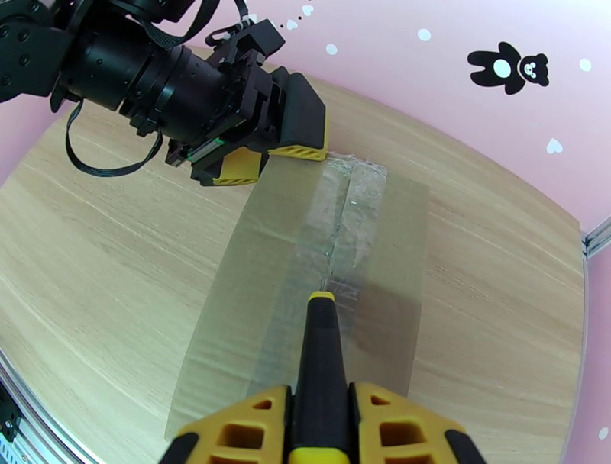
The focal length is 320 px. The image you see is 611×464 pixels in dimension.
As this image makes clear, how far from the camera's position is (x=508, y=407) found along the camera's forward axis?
0.32 meters

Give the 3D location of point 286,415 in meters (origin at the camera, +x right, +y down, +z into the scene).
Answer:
(-0.008, 0.046, 0.074)

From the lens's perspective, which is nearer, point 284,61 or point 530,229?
point 530,229

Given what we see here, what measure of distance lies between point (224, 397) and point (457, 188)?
46.5 centimetres

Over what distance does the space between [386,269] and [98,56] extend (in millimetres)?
215

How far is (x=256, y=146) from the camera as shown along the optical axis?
0.615 ft

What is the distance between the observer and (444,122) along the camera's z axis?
1.735 ft

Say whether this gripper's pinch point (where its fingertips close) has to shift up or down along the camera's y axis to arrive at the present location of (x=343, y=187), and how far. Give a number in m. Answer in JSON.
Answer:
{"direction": "up", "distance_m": 0.085}

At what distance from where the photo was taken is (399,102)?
1.774ft

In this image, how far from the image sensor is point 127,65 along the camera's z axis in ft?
0.44

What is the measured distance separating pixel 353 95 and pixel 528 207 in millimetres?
390

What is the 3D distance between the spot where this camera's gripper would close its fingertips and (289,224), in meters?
0.12

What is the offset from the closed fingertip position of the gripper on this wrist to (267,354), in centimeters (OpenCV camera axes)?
(-2.7, 1.1, 7.0)

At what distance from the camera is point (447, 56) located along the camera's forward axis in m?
0.42

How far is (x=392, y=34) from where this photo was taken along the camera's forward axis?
0.44m

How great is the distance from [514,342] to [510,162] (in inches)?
13.52

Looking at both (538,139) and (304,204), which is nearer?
(304,204)

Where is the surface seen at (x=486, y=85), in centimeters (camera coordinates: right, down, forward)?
(28.5, -26.0, 42.9)

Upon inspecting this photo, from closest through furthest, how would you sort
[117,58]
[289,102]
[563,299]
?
[117,58] < [289,102] < [563,299]

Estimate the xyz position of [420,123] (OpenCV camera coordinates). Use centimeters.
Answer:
(19.3, -21.6, 54.2)

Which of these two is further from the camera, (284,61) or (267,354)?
(284,61)

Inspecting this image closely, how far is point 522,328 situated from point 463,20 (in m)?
0.48

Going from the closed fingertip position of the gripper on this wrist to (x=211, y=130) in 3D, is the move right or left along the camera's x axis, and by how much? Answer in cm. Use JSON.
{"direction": "left", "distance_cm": 6.4}

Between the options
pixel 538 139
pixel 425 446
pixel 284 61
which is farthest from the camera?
pixel 284 61

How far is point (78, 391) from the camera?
0.26 m

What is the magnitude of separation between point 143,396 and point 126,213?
23.9 cm

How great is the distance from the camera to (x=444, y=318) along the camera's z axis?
37.4cm
